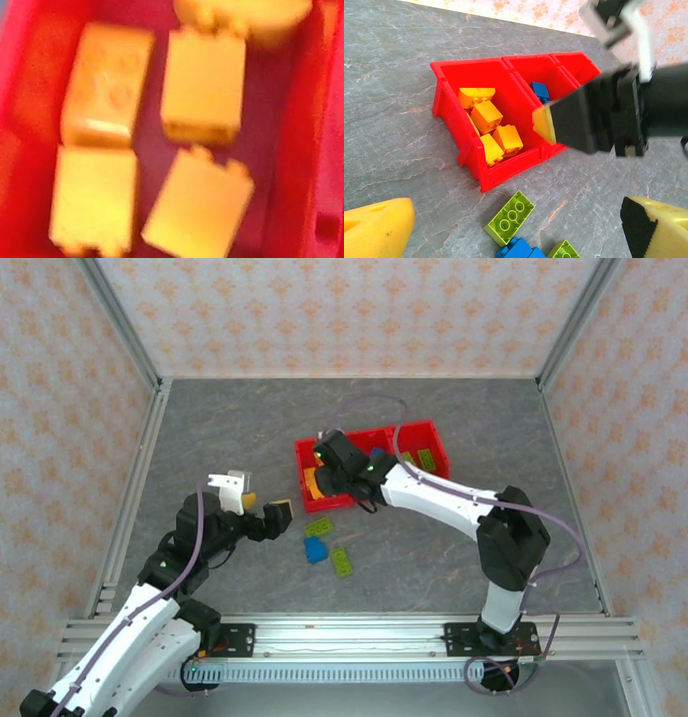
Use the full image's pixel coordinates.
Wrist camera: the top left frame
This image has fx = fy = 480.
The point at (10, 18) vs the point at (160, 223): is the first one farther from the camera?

no

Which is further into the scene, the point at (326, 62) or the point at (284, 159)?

the point at (284, 159)

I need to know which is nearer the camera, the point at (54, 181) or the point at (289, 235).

the point at (289, 235)

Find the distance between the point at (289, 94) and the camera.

22.2 cm

